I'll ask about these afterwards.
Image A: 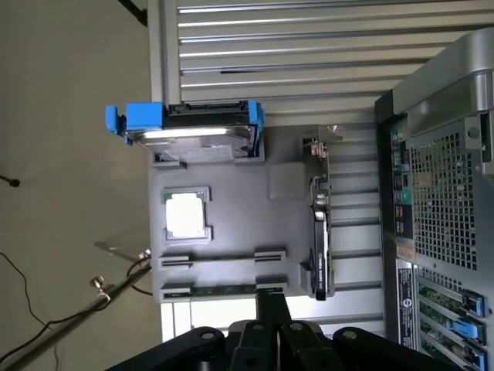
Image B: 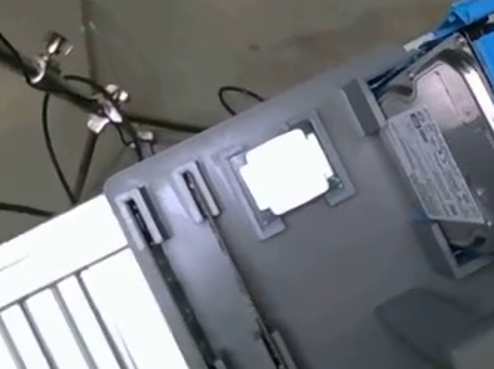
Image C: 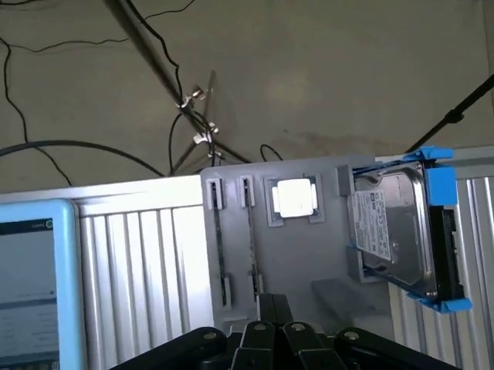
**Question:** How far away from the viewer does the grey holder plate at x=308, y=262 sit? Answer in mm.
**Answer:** 354 mm

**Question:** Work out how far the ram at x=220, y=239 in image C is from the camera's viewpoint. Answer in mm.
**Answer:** 350 mm

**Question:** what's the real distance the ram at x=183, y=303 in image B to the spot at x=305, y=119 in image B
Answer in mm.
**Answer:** 131 mm

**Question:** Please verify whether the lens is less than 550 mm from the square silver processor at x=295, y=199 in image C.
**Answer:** Yep

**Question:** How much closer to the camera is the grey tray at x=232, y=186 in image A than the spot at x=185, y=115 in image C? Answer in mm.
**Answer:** 235 mm

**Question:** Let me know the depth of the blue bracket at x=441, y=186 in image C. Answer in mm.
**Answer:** 205 mm

